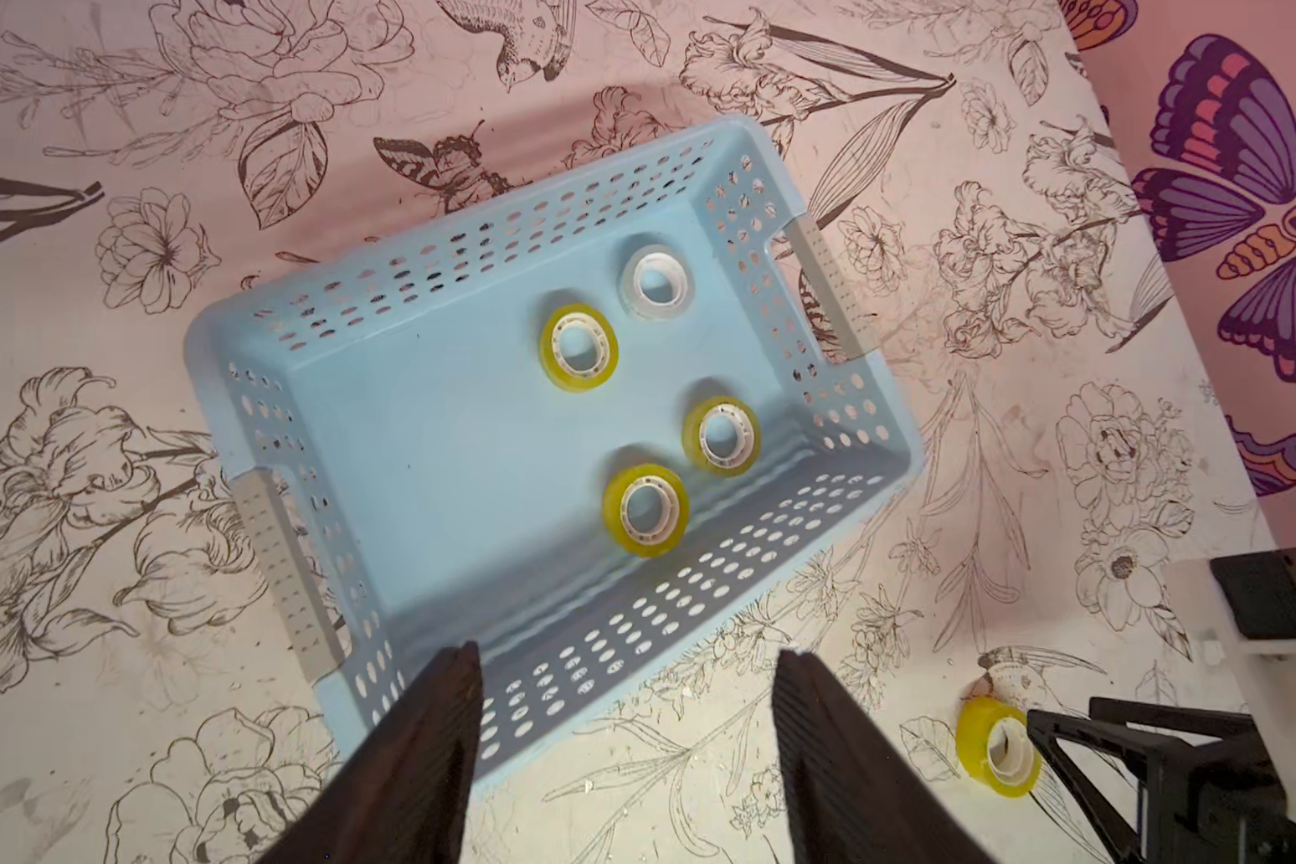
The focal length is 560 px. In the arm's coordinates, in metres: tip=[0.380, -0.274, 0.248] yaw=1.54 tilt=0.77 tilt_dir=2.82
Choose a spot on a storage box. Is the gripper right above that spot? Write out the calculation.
Storage box: pixel (419, 425)
Spot straight below the gripper: (518, 570)
Gap right in the image ~ -0.057 m
Gap up in the image ~ 0.073 m
Image right, in the arm's axes = (cos(yaw), sin(yaw)) = (cos(1.54), sin(1.54)) = (0.031, 1.000)
Image up, in the arm's axes = (-sin(yaw), cos(yaw)) = (-1.000, 0.031)
Move = gap right * image right + gap up * image up = -0.057 * (0.031, 1.000) + 0.073 * (-1.000, 0.031) = (-0.075, -0.055) m
New position = tip + move = (0.380, -0.274) + (-0.075, -0.055) = (0.305, -0.329) m
Distance to move = sqrt((-0.075)**2 + (-0.055)**2) = 0.093 m
Lined up (within 0.02 m)? 0.093 >= 0.02, so no
